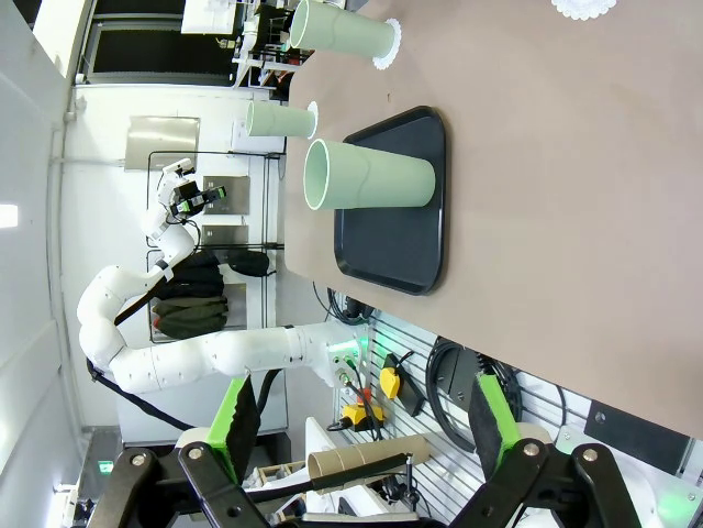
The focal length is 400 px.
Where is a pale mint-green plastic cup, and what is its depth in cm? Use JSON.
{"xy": [347, 176], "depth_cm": 44.9}
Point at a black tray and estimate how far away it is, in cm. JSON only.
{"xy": [387, 246], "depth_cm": 63.7}
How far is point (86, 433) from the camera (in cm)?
361.6
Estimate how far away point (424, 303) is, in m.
0.550
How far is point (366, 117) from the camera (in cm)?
68.6
